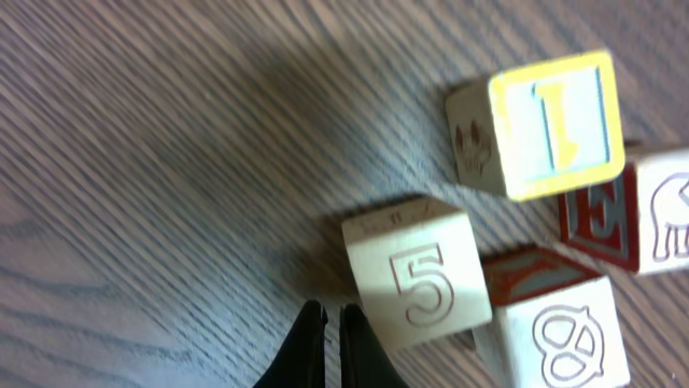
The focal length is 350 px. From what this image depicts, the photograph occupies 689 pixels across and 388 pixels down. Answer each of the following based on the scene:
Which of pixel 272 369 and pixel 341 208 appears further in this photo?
pixel 341 208

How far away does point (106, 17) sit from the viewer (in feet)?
0.334

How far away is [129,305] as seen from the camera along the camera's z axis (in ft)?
0.368

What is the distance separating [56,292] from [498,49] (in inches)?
6.28

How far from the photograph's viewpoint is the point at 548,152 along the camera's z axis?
8.1 centimetres

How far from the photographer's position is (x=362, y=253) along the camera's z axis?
8.2cm

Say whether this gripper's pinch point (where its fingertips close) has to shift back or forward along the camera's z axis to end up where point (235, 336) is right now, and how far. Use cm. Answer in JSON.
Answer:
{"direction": "forward", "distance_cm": 2.0}

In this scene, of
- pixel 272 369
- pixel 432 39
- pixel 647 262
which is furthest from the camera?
pixel 432 39

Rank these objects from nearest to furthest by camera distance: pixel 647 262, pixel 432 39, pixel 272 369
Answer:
1. pixel 272 369
2. pixel 647 262
3. pixel 432 39

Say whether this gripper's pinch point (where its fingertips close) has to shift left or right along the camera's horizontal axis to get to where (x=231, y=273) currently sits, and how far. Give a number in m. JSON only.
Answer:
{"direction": "left", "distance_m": 0.035}

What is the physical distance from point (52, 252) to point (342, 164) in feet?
0.315

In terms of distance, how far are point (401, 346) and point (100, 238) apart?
0.097 meters

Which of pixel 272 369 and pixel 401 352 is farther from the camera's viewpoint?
pixel 401 352

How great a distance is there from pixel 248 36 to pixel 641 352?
0.169 meters

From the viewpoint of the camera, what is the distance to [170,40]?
103 mm

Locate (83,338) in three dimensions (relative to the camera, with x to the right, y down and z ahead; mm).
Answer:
(-84, 48, 113)

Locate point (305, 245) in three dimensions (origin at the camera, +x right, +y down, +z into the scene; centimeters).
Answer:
(-1.2, 1.7, 11.2)

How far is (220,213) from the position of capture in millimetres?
110

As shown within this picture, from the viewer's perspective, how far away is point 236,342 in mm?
115

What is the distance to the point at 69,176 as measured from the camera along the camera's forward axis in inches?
4.20

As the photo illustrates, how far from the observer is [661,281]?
0.118 metres

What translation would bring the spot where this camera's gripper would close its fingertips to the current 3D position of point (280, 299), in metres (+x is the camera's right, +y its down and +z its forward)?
(-0.020, 0.000, 0.019)

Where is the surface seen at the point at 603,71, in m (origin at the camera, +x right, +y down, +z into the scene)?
(0.060, -0.028, 0.079)

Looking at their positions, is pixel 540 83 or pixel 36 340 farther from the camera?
pixel 36 340

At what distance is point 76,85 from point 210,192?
5.0 cm

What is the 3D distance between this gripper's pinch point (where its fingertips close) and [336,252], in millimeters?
24

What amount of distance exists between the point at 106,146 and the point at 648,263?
6.00 inches
